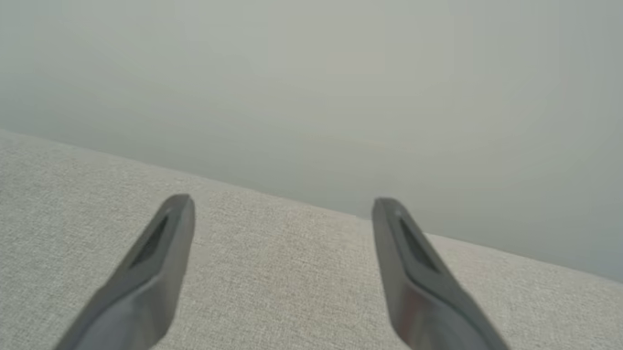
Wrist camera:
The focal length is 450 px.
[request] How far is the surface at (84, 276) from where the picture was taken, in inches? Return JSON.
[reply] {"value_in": 12.9}
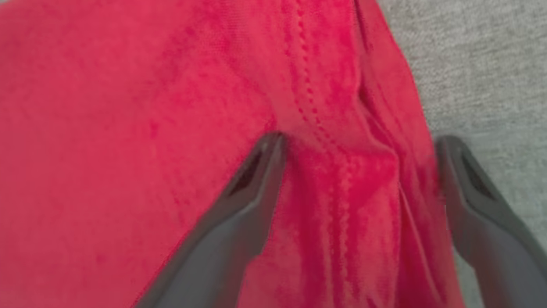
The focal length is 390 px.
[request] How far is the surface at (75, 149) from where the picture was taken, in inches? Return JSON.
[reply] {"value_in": 5.2}
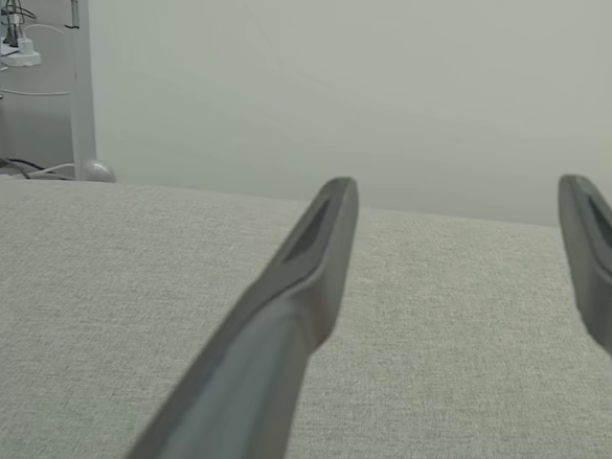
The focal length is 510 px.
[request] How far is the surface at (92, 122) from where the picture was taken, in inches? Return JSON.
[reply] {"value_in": 29.3}
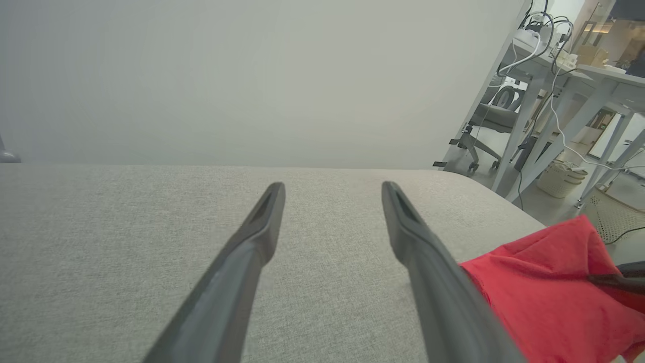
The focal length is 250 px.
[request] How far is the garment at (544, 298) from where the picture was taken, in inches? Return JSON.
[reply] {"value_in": 10.3}
